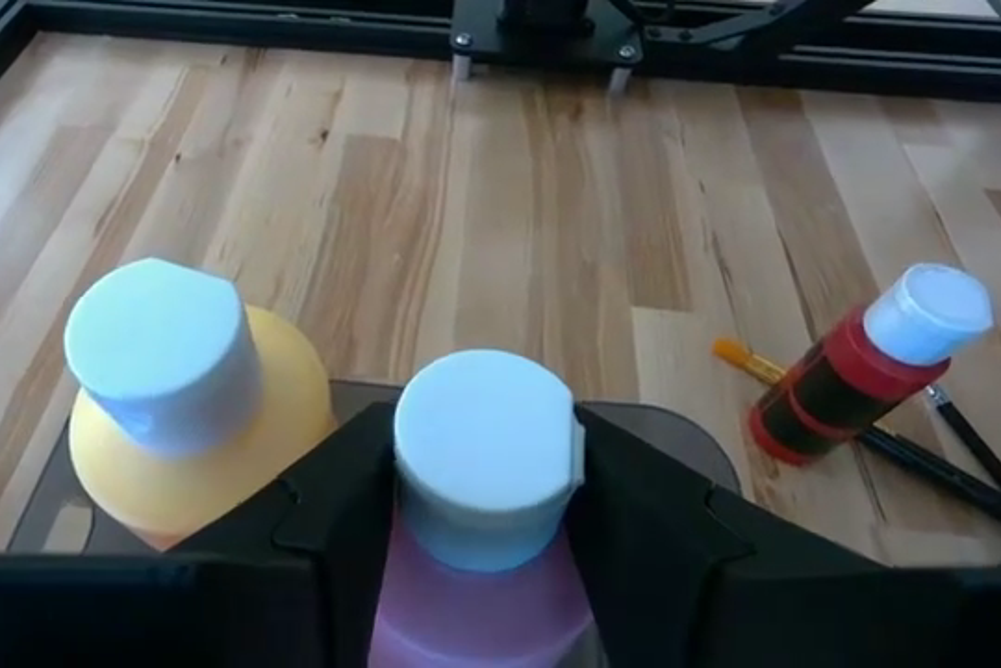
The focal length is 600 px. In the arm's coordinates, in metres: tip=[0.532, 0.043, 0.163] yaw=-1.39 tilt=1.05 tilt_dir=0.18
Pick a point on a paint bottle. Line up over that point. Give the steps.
Paint bottle: pixel (883, 353)
Spot straight below the gripper: (478, 443)
Error right in the image ≈ 0.144 m
Error up in the image ≈ 0.069 m
Image right, in the arm's axes = (cos(yaw), sin(yaw)) = (cos(-1.39), sin(-1.39)) = (0.180, -0.984)
Image up, in the arm's axes = (-sin(yaw), cos(yaw)) = (0.984, 0.180)
Move = error right × image right + error up × image up = 0.144 × (0.180, -0.984) + 0.069 × (0.984, 0.180) = (0.094, -0.129) m
Goal = tip + move = (0.532, 0.043) + (0.094, -0.129) = (0.626, -0.086) m
Distance to move = √(0.094² + (-0.129)²) = 0.160 m
Lined up before moving (within 0.02 m)? 0.160 ≥ 0.02, so no
